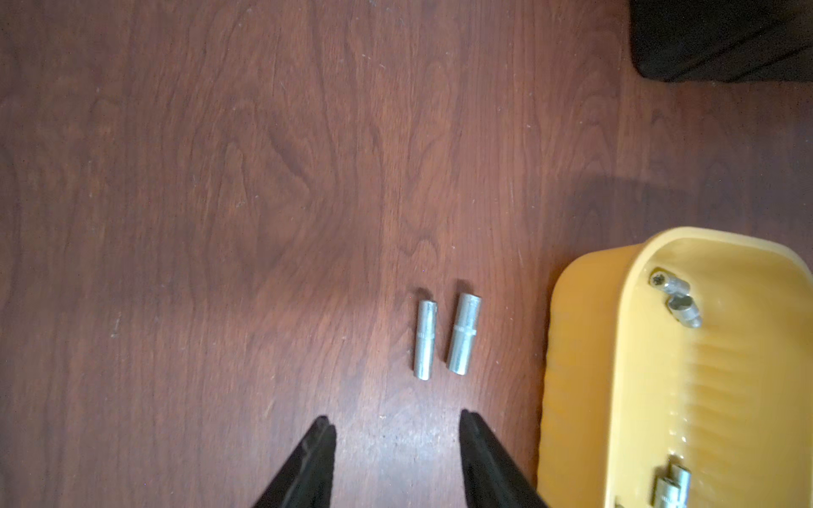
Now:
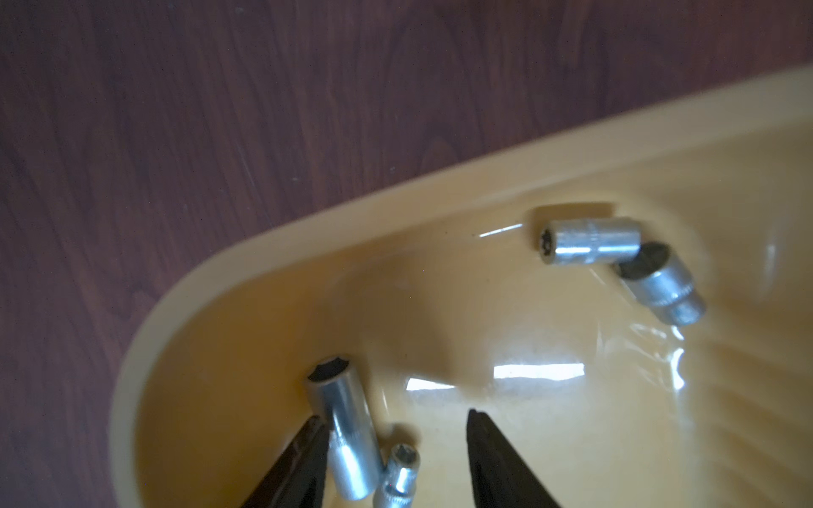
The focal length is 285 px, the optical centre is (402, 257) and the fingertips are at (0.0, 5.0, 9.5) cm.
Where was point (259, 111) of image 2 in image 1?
[527, 167]
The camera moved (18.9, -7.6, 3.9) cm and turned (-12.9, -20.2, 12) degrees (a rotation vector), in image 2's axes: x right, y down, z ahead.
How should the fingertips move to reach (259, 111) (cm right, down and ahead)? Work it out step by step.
Same point in image 1: (527, 167)
Lens distortion: small
With the camera's turn undone = (527, 167) rotated by (12.9, 20.2, -12) degrees = (665, 1)
Disparity in x = 665 - 259 = 406 px
Pixels from centre = 665 - 402 = 263 px
Depth = (focal length * move right - pixels from centre * move ahead) / disparity = (285 * 18.9 - 263 * 3.9) / 406 = (5386.5 - 1025.7) / 406 = 4360.8 / 406 = 10.7 cm
Right of the camera ~ -5.4 cm
Down from the camera ~ -5.1 cm
From the fingertips = (right, down, depth) - fingertips = (-5.4, -5.1, 10.7) - (0.0, 5.0, 9.5) = (-5.4, -10.1, 1.2) cm
Between the fingers? no
